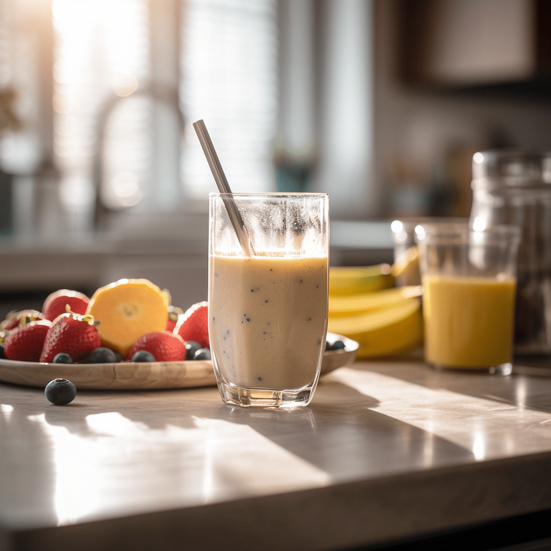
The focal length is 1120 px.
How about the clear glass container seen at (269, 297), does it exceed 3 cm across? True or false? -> True.
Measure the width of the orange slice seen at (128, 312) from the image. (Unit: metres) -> The orange slice seen at (128, 312): about 0.054 m.
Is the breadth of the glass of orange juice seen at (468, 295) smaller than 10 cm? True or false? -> True.
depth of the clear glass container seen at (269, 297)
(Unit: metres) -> Close to 0.704 m.
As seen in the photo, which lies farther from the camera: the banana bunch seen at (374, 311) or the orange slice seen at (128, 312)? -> The banana bunch is the more distant one.
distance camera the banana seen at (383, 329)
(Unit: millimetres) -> 917 mm, roughly.
